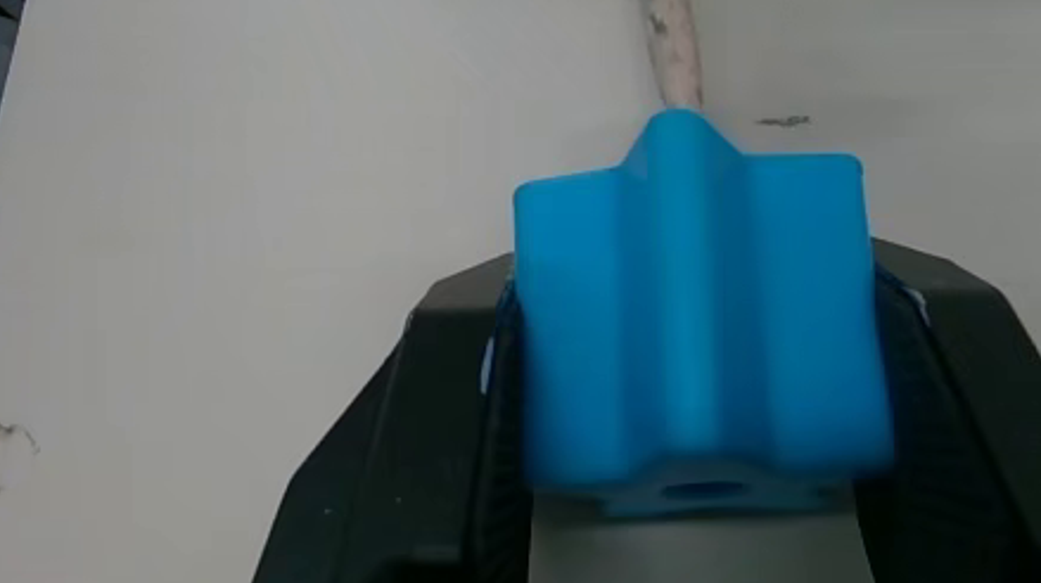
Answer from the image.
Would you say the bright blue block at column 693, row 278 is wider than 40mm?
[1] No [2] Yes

1

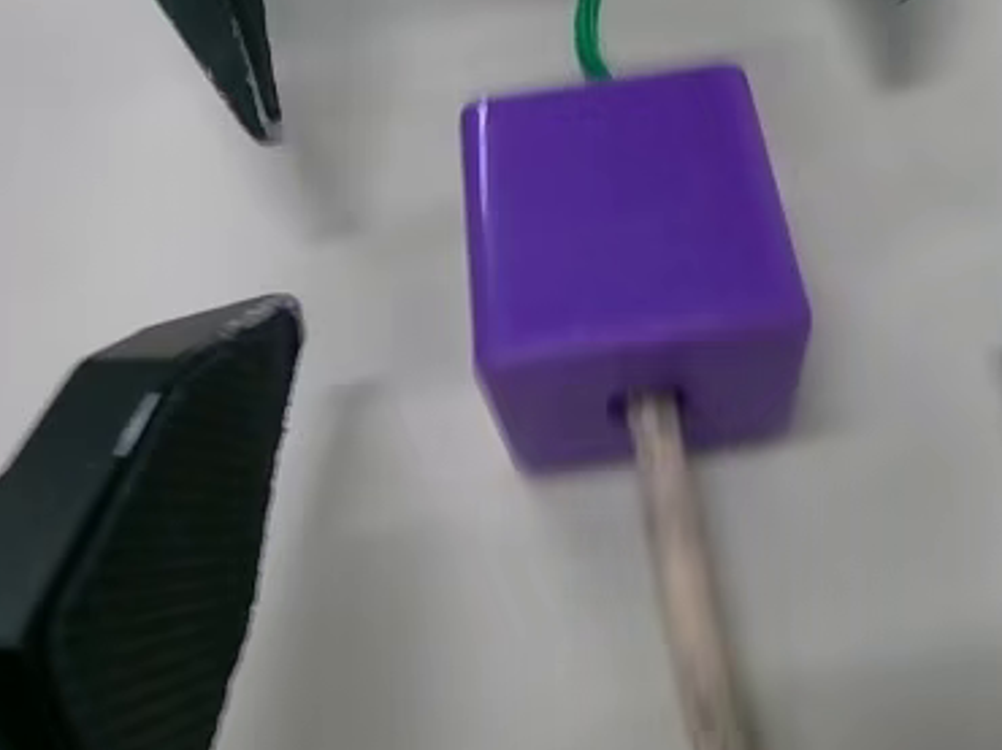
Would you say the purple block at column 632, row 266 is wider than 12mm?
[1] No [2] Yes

2

